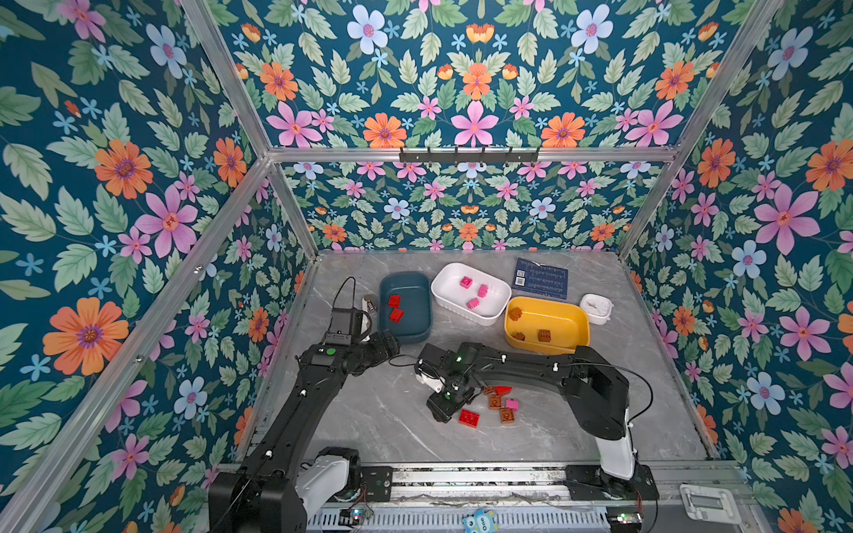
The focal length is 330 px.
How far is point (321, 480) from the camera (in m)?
0.551
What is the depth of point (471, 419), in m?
0.840
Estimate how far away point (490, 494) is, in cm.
74.2
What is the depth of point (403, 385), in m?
0.907
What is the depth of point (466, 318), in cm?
102.3
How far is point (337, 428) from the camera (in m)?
0.836
